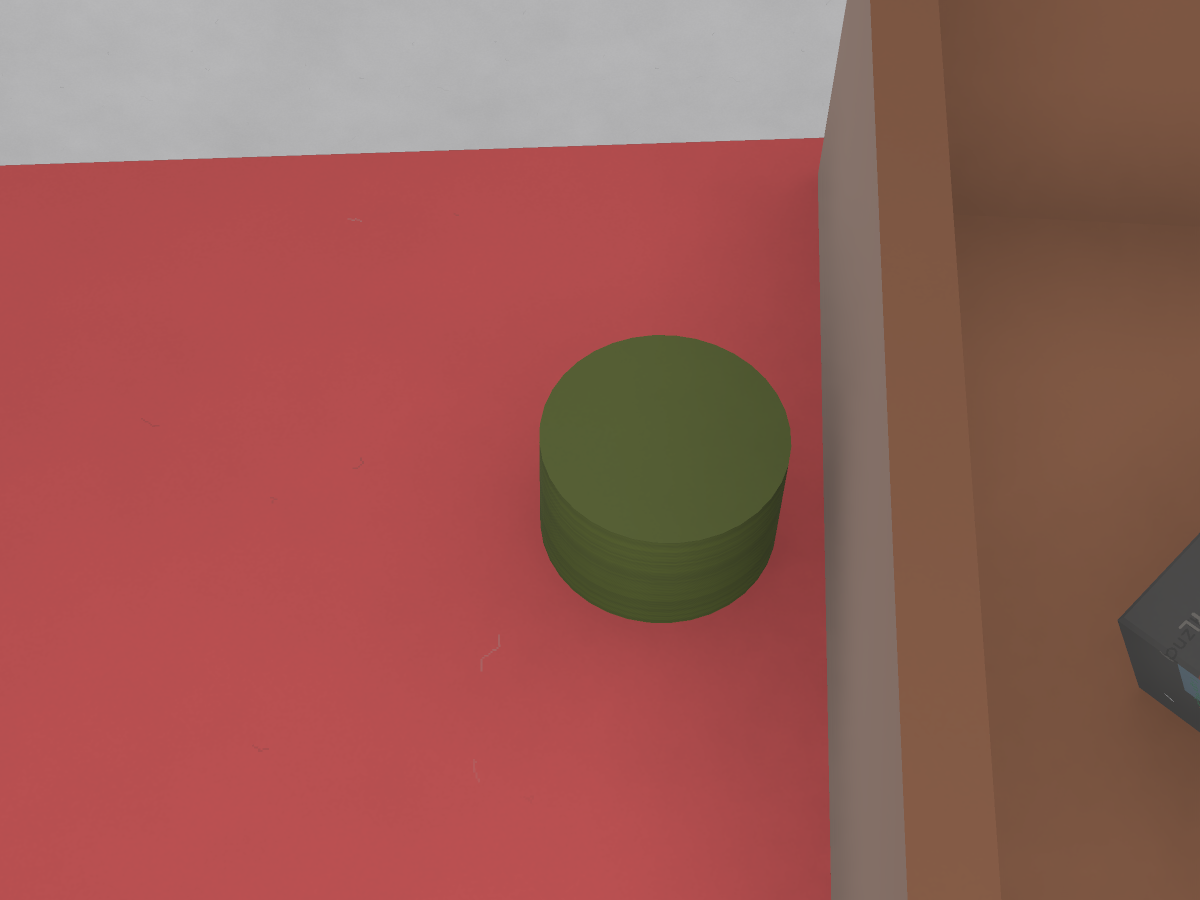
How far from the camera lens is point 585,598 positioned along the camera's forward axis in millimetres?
345

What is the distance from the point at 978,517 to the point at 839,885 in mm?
81

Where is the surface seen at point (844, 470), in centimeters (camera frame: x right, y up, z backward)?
(4.1, -0.3, -32.8)

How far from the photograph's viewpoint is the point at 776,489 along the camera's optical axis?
327mm

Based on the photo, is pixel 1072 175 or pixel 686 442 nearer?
pixel 686 442

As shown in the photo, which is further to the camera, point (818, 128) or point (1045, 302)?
point (818, 128)

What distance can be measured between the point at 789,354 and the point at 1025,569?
0.209 feet

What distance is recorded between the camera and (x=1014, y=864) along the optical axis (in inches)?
12.45

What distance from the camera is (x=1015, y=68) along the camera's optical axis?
360 mm

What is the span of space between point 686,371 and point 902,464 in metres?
0.075

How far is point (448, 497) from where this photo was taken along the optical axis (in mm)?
357

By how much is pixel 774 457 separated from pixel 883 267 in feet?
0.161

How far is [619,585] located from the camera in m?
0.335

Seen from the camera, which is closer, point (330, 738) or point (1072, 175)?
point (330, 738)

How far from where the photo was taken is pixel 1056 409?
368mm

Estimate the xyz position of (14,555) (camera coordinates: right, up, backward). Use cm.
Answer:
(-10.6, -1.9, -34.9)

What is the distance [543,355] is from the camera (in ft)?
1.234

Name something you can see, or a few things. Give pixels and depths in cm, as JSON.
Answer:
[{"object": "cylinder", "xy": [662, 477], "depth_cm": 32.8}]
